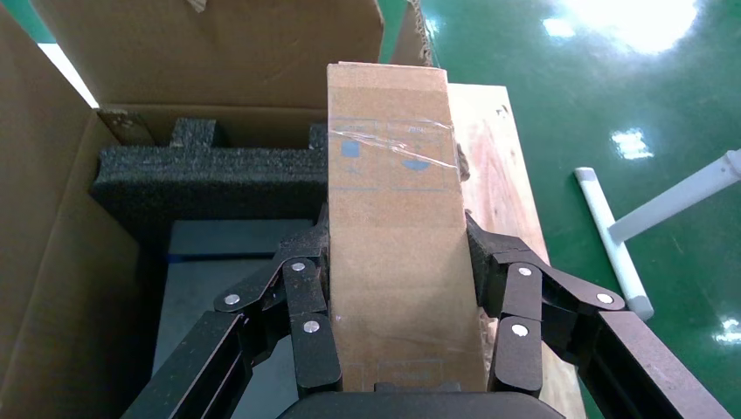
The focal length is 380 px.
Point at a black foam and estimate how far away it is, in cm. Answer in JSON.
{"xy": [186, 181], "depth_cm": 37.6}
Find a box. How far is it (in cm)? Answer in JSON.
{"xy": [170, 61], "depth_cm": 35.8}
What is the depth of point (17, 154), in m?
0.28
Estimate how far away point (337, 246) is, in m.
0.14
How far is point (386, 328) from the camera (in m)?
0.13
